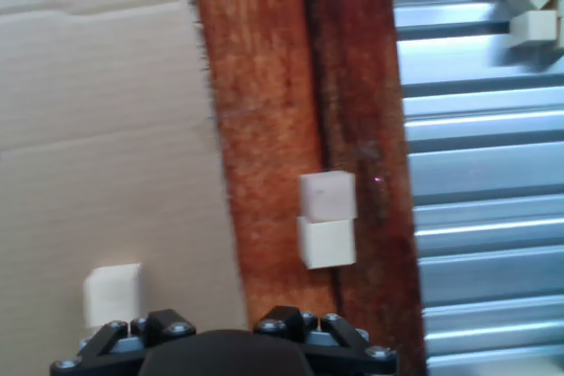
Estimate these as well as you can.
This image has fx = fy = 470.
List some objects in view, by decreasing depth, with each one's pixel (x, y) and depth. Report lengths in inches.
1. corrugated metal sheet: [485, 118]; 13.5 in
2. white cube: [532, 27]; 12.5 in
3. white cube: [330, 243]; 12.3 in
4. white cube: [325, 196]; 12.2 in
5. white cube: [111, 294]; 11.8 in

